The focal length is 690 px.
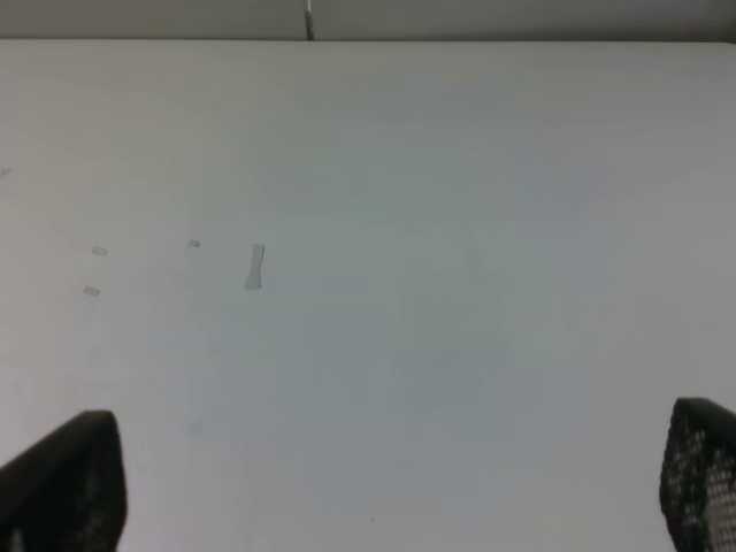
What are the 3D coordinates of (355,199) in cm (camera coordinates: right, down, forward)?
(-0.8, -6.3, 53.5)

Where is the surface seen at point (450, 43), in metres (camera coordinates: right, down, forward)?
(0.083, -0.234, 0.686)

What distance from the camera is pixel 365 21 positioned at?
2.219ft

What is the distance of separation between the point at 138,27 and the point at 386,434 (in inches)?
19.84

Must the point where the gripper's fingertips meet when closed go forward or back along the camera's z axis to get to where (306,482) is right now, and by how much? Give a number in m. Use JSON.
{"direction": "forward", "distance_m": 0.262}

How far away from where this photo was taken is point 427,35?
687 millimetres

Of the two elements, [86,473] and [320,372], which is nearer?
[86,473]

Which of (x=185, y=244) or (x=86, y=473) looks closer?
(x=86, y=473)

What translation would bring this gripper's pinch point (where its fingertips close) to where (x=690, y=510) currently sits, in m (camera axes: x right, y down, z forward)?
(0.046, 0.005, -0.009)

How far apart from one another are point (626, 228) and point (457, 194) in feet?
0.412

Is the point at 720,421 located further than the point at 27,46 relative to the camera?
No

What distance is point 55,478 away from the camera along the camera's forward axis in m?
0.098

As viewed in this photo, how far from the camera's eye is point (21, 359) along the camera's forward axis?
44.1 cm

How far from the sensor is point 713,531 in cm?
10.4

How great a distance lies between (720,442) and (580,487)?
29.8 cm

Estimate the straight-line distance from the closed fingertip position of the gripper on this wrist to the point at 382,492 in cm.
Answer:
27.1

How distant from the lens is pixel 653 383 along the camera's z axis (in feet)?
1.382

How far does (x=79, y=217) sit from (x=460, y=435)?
0.328m

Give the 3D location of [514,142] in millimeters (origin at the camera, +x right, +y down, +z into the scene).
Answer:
(124, -116, 579)

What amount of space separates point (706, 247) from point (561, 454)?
20.8cm

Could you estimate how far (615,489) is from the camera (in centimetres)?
37.7

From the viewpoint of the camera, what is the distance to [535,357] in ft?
1.425

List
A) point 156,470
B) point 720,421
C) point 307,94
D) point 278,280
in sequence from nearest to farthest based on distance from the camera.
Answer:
point 720,421 < point 156,470 < point 278,280 < point 307,94

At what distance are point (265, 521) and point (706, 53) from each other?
590mm

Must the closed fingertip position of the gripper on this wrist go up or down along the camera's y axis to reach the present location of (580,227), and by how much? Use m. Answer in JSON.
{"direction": "up", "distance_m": 0.070}

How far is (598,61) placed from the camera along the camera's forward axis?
659 millimetres

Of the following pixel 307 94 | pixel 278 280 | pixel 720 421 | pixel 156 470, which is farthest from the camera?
pixel 307 94
